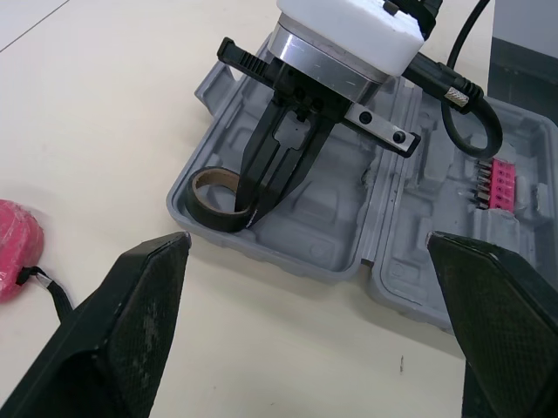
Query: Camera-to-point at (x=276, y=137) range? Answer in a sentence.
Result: It's 223 mm away.
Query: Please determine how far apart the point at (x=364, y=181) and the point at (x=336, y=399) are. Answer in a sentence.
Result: I'd say 134 mm.
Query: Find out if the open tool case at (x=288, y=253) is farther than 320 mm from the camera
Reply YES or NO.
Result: NO.
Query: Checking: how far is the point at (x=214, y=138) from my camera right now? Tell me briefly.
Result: Roughly 229 mm from the viewpoint.
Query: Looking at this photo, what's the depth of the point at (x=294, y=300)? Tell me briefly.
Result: About 201 mm.
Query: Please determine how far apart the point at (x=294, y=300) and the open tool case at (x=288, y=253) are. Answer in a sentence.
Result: The distance is about 27 mm.
